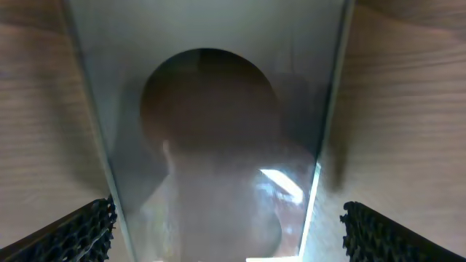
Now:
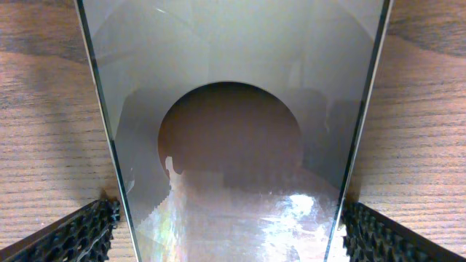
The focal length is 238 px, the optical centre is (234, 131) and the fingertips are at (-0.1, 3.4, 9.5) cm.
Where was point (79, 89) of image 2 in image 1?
[61, 60]
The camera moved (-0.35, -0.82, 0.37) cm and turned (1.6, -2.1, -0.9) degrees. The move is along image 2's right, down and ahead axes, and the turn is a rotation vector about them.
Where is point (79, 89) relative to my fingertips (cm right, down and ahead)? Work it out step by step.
In image 1: (61, 60)
Lens distortion: small
With the camera's turn undone = (61, 60) rotated by (-1.6, 2.1, 0.9) degrees = (76, 66)
Shift in y = 66 − 89 = -23 px
Pixels from centre = 66 − 131 = -65 px
Depth = (focal length × move down − pixels from centre × move ahead) / shift = (238 × (-0.82) − (-65) × 0.37) / (-23) = (-195.16 − (-24.05)) / (-23) = -171.11 / (-23) = 7.4 cm
Right of the camera = (x − centre x) × depth / focal length = (79 − 234) × 7.4 / 238 = -4.8 cm
Down from the camera = (y − centre y) × depth / focal length = (89 − 131) × 7.4 / 238 = -1.3 cm
From the fingertips = (right, down, depth) − fingertips = (-4.8, -1.3, 7.4) − (-0.1, 3.4, 9.5) = (-4.7, -4.7, -2.1) cm
Between the fingers? no
